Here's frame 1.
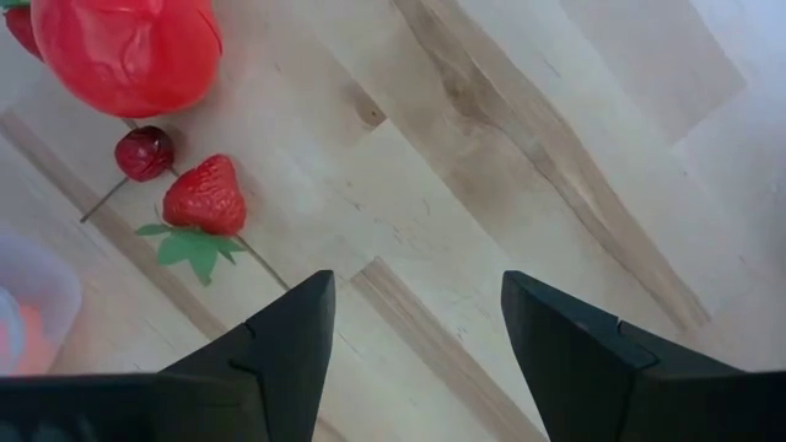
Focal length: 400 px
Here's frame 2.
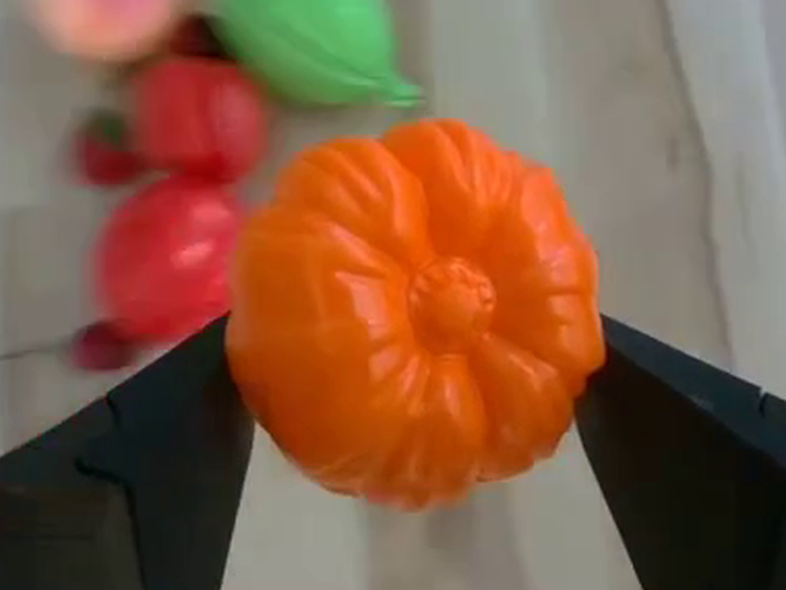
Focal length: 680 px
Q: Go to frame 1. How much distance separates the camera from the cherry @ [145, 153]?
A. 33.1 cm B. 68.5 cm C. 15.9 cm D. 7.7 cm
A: C.
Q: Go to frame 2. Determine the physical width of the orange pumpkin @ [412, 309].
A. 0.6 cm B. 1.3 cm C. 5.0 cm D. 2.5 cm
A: C.
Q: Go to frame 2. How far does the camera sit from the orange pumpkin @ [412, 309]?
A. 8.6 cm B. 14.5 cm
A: A.
